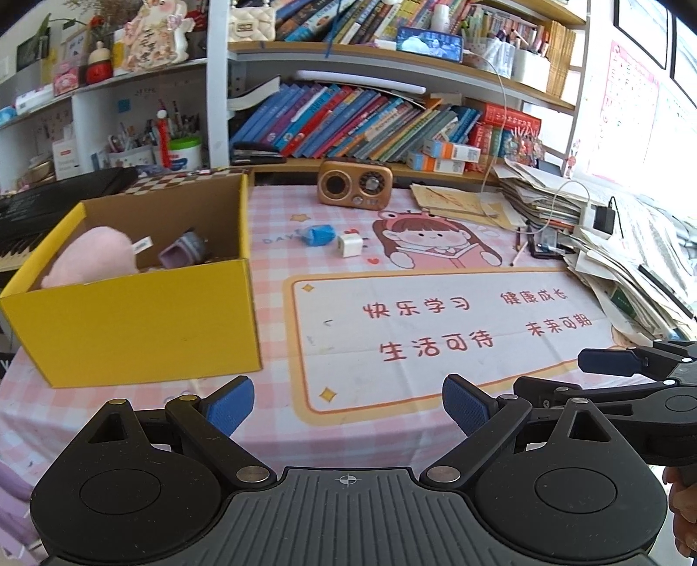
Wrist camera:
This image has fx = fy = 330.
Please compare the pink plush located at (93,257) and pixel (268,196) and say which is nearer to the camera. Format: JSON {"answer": "pink plush located at (93,257)"}
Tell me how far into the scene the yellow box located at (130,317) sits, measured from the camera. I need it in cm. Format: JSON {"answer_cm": 20.5}
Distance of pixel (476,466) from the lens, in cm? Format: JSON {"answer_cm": 6.1}
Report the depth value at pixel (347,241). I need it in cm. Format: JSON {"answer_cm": 43.8}
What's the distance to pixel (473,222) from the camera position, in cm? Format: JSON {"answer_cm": 61.2}
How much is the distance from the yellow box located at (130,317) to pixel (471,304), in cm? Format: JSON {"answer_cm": 37.0}
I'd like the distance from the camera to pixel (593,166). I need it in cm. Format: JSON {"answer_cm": 105.3}
